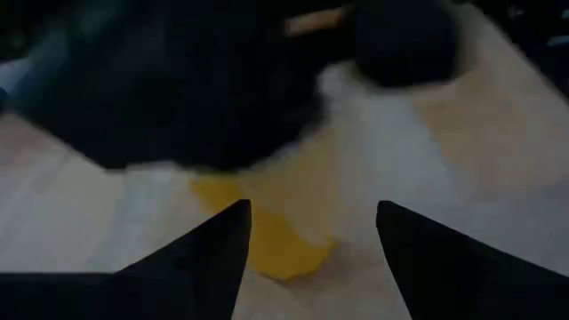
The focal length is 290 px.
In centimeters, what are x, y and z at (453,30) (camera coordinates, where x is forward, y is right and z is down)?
(7.9, 4.6, -3.7)

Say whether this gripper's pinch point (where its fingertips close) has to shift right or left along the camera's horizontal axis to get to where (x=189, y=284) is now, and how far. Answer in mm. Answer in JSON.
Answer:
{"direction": "left", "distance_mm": 29}

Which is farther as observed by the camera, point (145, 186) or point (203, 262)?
point (145, 186)

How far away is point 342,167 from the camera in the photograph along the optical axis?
0.249 meters

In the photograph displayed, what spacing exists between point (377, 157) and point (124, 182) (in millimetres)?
248

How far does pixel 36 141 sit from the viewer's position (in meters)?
0.373

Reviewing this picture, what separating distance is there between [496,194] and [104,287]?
0.800ft

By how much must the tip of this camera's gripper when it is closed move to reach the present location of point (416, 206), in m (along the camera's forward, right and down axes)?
(0.102, 0.086, 0.013)

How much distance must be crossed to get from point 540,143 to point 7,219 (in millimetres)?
492

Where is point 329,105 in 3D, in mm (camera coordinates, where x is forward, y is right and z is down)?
(306, 45, -61)

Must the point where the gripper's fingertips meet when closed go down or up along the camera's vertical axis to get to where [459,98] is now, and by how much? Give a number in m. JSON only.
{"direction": "up", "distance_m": 0.081}

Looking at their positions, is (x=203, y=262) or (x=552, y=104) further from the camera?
(x=552, y=104)

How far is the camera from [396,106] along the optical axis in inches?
11.18

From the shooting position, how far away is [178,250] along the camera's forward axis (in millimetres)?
67

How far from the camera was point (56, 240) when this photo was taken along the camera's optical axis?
0.845ft

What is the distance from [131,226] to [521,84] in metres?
0.384

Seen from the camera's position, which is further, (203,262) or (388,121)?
(388,121)

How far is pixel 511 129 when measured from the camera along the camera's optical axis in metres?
0.239

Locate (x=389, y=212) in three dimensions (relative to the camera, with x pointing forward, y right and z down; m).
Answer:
(0.095, 0.034, 0.017)

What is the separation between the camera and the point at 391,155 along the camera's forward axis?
24.7 cm

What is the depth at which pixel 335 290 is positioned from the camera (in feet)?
0.607

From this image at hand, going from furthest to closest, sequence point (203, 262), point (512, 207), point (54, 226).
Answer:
point (54, 226), point (512, 207), point (203, 262)

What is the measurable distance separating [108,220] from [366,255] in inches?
8.95

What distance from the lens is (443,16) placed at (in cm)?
7.8

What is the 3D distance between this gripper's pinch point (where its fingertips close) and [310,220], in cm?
11.5

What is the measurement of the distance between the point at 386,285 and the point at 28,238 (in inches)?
12.40

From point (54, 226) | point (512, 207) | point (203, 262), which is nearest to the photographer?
point (203, 262)
